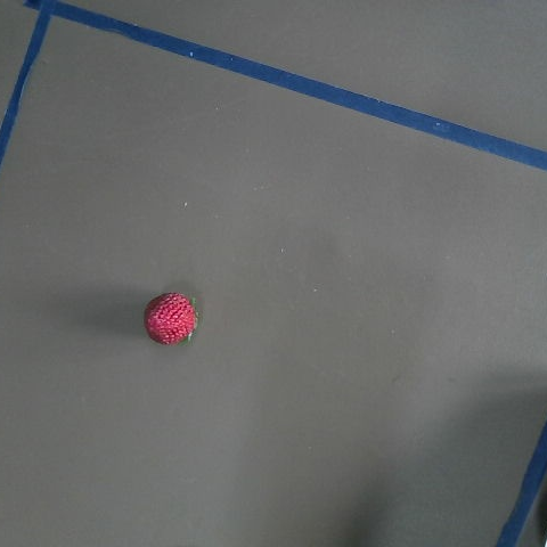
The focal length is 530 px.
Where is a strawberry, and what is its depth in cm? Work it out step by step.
Location: (171, 316)
Edge pixels: (145, 319), (197, 319)
Size in pixels = 197 - 145 = 52 px
Physical size ≈ 3.2 cm
Distance from the camera = focal length * physical size / size in pixels = 530 * 3.2 / 52 = 32.6 cm
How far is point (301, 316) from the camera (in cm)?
32.7
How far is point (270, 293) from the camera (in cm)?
33.1
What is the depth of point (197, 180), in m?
0.339
